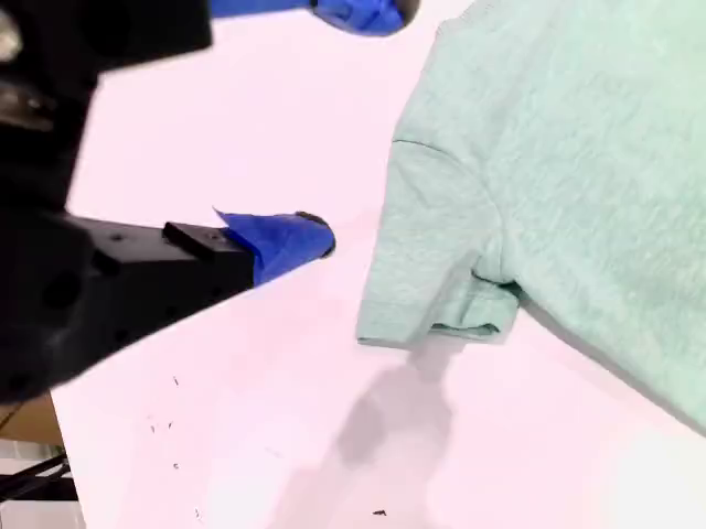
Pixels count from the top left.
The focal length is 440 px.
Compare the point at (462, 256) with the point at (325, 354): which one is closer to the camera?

point at (462, 256)

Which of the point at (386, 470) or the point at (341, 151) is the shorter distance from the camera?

point at (386, 470)

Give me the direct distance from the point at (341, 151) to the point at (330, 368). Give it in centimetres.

11

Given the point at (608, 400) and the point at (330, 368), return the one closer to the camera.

point at (608, 400)

